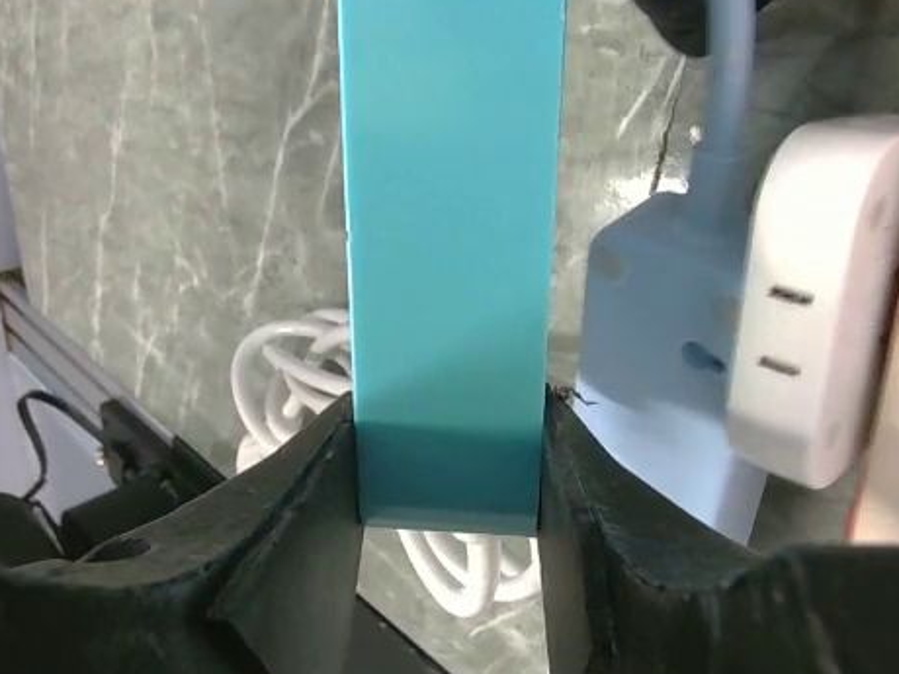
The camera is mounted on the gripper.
From the viewpoint of someone looking back toward the camera, is the white plug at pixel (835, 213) on their right or left?
left
If the robot shifts sideways to the camera's left, does it go toward or away from the white plug?
away from
